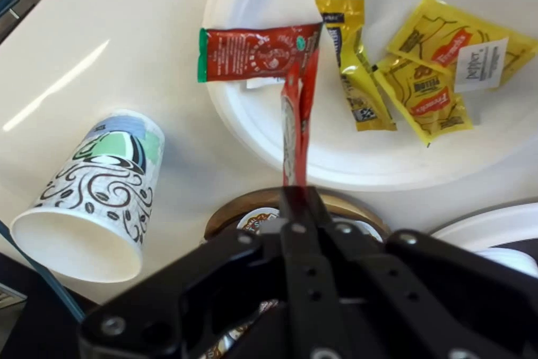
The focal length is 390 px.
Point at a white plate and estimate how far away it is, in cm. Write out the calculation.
Position in the image: (529, 221)
Endpoints: (496, 209), (502, 243)
Apparent span = sqrt((502 - 496)^2 + (243 - 209)^2) = 35 px
Actual span: about 2.8 cm
Depth = focal length * actual span / apparent span = 390 * 2.8 / 35 = 31.2 cm
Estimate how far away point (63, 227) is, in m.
0.28
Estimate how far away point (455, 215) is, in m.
0.35
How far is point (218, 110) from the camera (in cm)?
28.3
